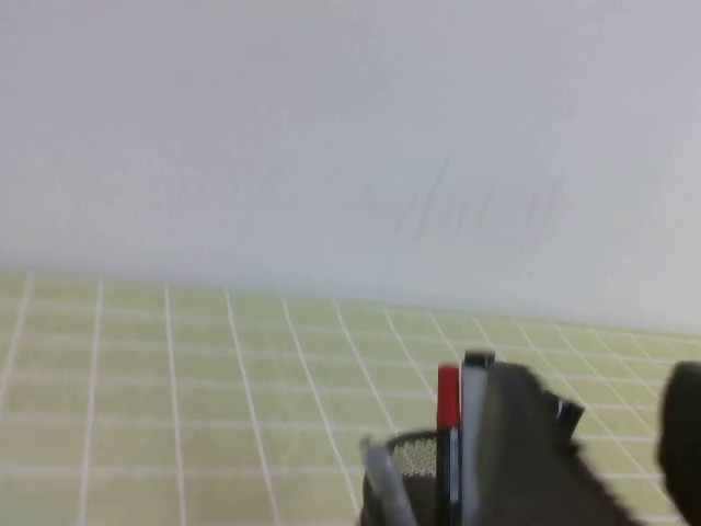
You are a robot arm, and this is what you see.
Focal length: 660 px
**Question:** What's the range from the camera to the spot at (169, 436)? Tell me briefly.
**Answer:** 38.4 cm.

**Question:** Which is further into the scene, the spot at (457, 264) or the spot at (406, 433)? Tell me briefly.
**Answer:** The spot at (457, 264) is further.

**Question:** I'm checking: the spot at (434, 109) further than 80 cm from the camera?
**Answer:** no

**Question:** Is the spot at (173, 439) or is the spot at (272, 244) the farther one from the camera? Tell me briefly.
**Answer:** That's the spot at (272, 244).

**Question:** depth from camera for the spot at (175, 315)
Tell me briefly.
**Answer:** The spot at (175, 315) sits about 49.8 cm away.

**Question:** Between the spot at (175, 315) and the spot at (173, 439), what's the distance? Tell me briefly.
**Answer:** They're about 13.6 cm apart.

